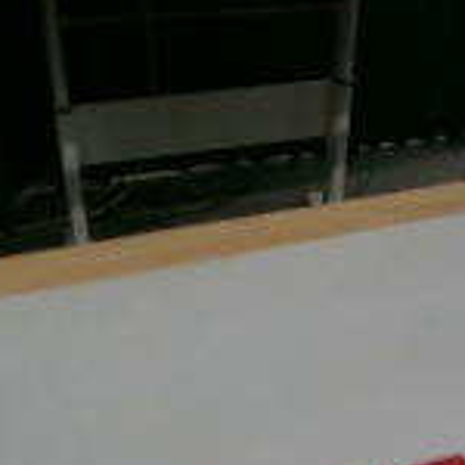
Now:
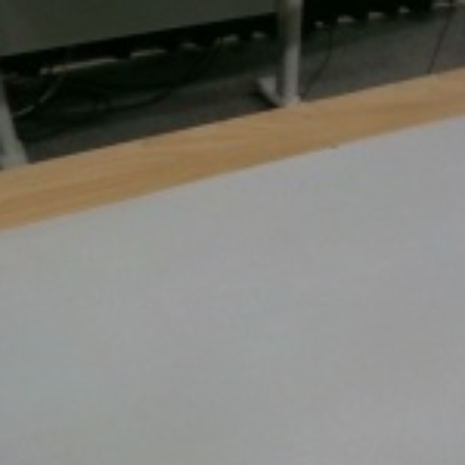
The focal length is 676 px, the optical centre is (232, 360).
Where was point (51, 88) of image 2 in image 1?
[120, 194]
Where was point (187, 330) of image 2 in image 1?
[272, 339]
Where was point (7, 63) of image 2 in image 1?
[86, 172]
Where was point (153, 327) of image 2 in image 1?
[247, 336]
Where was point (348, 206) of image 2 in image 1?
[390, 266]
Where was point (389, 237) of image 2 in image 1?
[420, 287]
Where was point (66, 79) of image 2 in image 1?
[133, 187]
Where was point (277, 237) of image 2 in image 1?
[336, 284]
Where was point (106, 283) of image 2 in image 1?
[212, 309]
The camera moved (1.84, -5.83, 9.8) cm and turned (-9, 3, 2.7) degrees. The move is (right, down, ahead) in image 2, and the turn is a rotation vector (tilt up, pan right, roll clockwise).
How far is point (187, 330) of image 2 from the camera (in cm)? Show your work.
Same point in image 1: (272, 339)
Lens distortion: small
Without the rotation = (272, 339) rotated by (9, -3, -2.7) degrees = (233, 230)
Parallax in y = 230 - 330 = -100 px
Pixels from centre = 230 - 360 = -130 px
Depth = (focal length * move down - pixels from centre * move ahead) / parallax = (676 * (-5.83) - (-130) * 9.8) / (-100) = (-3941.08 - (-1274)) / (-100) = -2667.08 / (-100) = 26.7 cm
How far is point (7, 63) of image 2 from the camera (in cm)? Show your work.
Same point in image 1: (86, 172)
Lens distortion: small
Without the rotation = (86, 172) rotated by (9, -3, -2.7) degrees = (27, 57)
Parallax in x = 27 - 7 = 20 px
Pixels from centre = 27 - 232 = -205 px
Depth = (focal length * move right - pixels from centre * move ahead) / parallax = (676 * 1.84 - (-205) * 9.8) / 20 = (1243.84 - (-2009)) / 20 = 3252.84 / 20 = 162.6 cm
